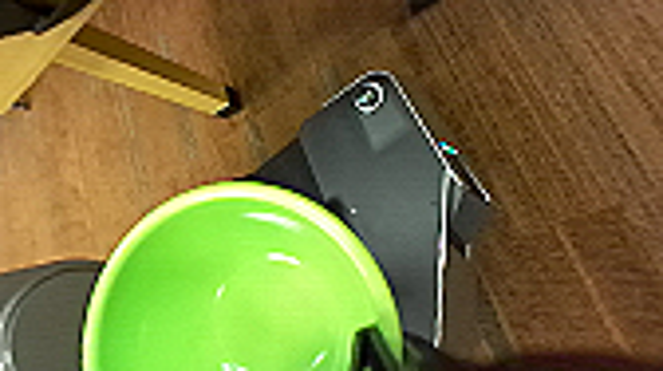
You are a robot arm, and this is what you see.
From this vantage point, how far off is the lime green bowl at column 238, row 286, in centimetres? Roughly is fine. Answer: It's about 18 centimetres away.
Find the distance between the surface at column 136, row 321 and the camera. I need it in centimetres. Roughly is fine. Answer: About 16 centimetres.
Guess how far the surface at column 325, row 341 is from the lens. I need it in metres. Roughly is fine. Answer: Maybe 0.17 metres.
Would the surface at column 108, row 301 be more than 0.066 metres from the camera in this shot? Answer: yes
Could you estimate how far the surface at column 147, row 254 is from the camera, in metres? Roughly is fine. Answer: That's 0.17 metres.
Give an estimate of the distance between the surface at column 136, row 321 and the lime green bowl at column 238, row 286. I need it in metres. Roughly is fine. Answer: approx 0.05 metres
